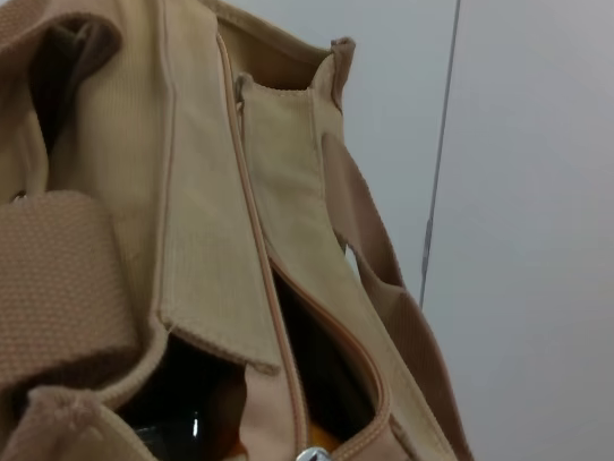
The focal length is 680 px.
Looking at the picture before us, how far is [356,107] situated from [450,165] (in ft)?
0.390

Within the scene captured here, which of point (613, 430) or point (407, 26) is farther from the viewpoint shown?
point (407, 26)

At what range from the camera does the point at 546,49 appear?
1.770ft

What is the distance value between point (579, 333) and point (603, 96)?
0.577ft

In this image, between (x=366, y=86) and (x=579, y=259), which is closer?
(x=579, y=259)

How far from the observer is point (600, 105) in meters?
0.509

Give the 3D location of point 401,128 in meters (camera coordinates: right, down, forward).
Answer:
(0.085, -0.092, 0.617)

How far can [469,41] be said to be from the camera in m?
0.584

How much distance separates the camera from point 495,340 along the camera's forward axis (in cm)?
55.2

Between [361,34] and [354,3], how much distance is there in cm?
3.4

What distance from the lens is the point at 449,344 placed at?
578 millimetres

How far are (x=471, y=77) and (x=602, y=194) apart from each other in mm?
148

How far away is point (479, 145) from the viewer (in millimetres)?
568

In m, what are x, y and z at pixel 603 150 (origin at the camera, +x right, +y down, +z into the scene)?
(0.217, -0.059, 0.505)

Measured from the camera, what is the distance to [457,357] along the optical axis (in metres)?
0.574

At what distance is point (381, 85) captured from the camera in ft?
2.087

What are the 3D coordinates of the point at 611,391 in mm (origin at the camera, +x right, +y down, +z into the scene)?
(221, 117, 497)

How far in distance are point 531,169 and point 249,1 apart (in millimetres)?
386

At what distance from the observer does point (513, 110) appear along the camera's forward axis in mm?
552

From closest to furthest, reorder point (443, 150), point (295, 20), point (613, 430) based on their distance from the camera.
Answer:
point (613, 430), point (443, 150), point (295, 20)

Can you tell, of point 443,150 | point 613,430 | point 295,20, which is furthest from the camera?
point 295,20

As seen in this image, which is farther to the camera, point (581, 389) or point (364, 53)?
point (364, 53)

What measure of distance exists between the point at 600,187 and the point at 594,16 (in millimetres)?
129
